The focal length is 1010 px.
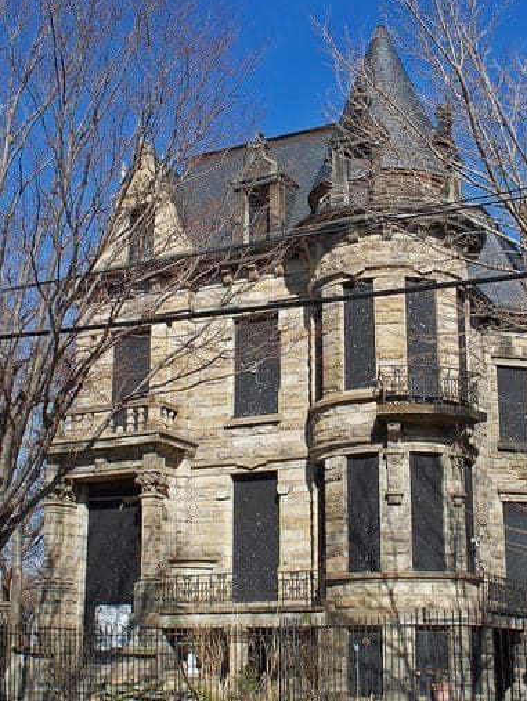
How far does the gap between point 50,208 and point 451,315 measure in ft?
38.0

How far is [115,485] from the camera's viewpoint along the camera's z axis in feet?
81.8

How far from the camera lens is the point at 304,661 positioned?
16.1m

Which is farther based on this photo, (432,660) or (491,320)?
(491,320)

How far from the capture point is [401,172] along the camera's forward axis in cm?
1707

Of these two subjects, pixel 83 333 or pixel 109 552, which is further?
pixel 109 552

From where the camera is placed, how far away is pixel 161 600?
2261 cm

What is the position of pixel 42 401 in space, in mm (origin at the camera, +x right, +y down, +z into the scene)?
(-3084, 712, 14271)

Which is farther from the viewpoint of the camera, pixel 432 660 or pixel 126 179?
pixel 432 660

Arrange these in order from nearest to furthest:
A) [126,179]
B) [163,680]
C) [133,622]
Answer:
1. [126,179]
2. [163,680]
3. [133,622]

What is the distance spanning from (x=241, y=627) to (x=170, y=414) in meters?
5.90

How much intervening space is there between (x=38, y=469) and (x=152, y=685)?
556 cm

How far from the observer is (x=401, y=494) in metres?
20.8

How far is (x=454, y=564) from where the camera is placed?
68.4 ft

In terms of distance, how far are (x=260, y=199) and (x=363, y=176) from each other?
25.3 ft

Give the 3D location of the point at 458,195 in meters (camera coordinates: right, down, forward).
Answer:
(3.85, -3.06, 19.83)

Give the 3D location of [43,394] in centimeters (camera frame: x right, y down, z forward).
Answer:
(-309, 62, 1438)

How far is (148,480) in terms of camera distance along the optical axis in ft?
77.1

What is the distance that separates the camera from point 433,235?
2271 centimetres

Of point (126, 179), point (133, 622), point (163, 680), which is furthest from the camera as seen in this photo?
point (133, 622)

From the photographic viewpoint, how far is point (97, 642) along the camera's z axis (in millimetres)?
20539

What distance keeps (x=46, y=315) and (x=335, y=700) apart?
25.4 ft

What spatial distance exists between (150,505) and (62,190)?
37.3ft
